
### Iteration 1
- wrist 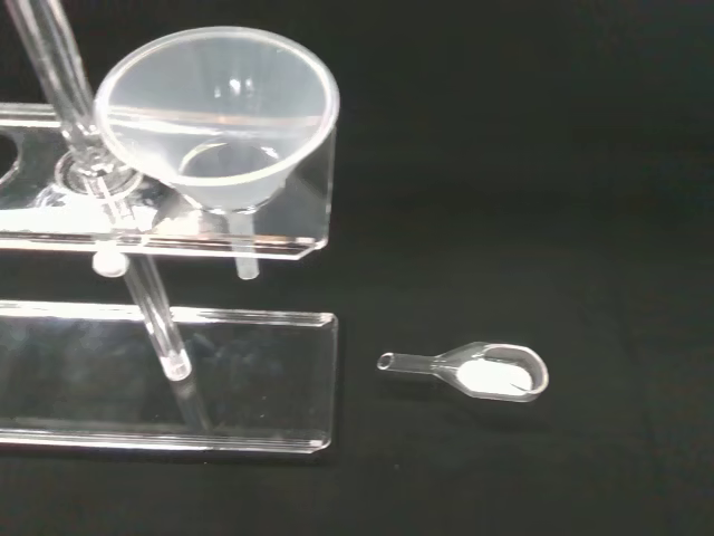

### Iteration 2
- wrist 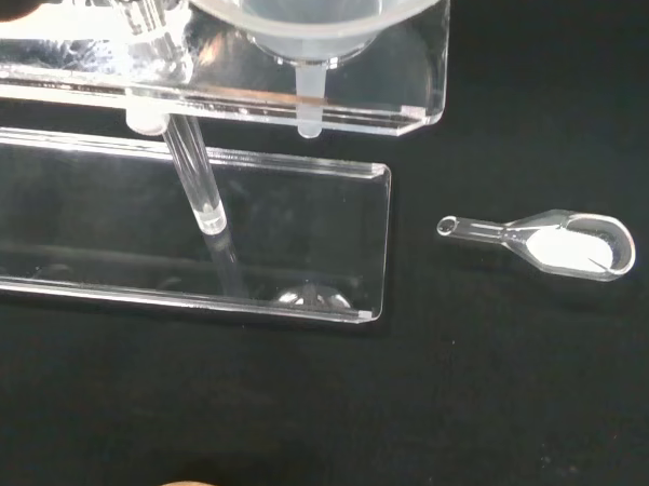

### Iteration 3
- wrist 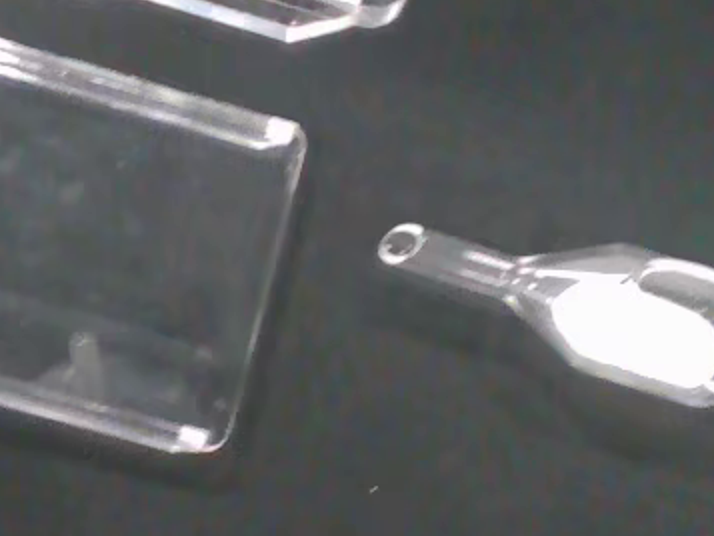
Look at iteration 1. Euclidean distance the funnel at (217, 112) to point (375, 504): 23 centimeters
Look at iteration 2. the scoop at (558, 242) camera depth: 37 centimeters
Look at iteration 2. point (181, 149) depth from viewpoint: 29 centimeters
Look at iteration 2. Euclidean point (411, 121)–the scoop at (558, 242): 21 centimeters
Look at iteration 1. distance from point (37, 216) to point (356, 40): 44 centimeters
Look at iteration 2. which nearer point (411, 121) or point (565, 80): point (411, 121)
